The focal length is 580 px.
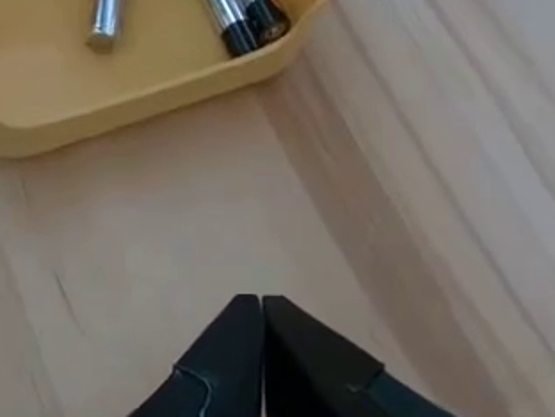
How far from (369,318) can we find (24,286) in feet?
0.403

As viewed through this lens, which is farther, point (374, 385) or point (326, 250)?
point (326, 250)

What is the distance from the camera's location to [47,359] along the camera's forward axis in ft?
0.613

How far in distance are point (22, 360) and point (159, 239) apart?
63mm

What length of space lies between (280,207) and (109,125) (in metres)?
0.070

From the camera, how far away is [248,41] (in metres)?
0.227

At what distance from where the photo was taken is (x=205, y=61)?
230mm

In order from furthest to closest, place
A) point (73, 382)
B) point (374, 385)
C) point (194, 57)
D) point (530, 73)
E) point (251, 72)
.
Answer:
1. point (530, 73)
2. point (194, 57)
3. point (251, 72)
4. point (73, 382)
5. point (374, 385)

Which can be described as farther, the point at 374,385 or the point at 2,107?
the point at 2,107

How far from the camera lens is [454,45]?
255 mm

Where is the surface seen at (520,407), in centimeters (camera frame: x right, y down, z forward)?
(8.2, 6.8, 20.9)

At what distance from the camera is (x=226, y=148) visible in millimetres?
223

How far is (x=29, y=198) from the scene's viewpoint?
0.204 meters

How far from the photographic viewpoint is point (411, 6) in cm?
25.8

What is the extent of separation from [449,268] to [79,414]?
0.141m

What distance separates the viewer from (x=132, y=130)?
219mm

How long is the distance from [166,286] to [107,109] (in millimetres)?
64

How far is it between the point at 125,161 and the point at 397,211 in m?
0.105

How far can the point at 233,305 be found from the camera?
0.099 meters

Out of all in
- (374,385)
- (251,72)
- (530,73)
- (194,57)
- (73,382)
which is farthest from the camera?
(530,73)

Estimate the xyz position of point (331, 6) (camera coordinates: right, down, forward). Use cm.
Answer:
(2.2, -8.6, 25.2)

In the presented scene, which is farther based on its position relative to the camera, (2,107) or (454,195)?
(454,195)

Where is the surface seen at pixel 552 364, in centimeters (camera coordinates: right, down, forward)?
(9.6, 5.5, 21.6)
